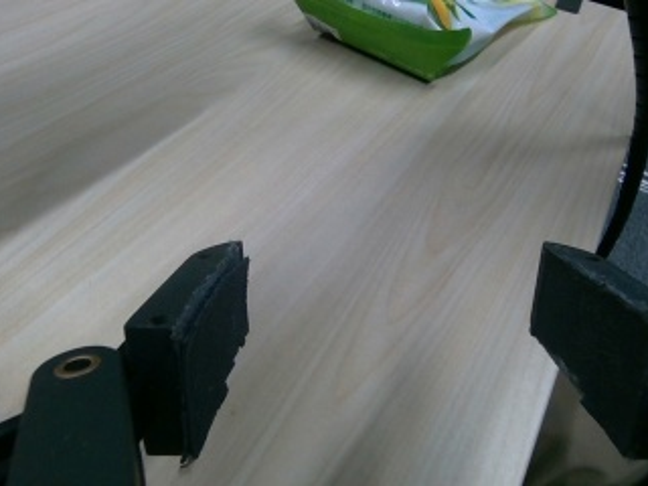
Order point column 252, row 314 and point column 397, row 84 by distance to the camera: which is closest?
point column 252, row 314

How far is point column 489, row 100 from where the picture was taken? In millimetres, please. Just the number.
287

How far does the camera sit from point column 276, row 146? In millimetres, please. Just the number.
252

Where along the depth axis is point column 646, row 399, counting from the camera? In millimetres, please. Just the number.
67

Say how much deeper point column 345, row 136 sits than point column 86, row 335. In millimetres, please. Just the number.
80

